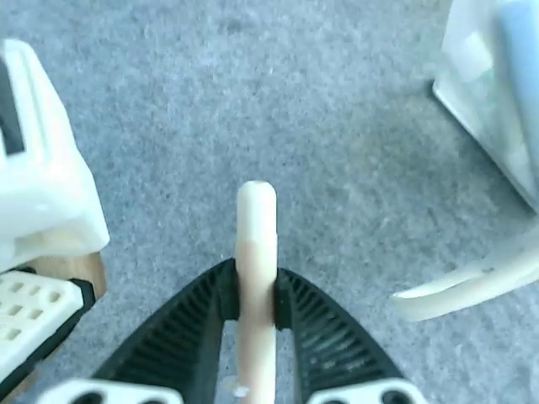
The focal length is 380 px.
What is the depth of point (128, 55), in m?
0.246
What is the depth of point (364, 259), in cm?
21.8
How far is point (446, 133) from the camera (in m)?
0.266
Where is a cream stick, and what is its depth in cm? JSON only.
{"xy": [255, 244], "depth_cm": 11.6}
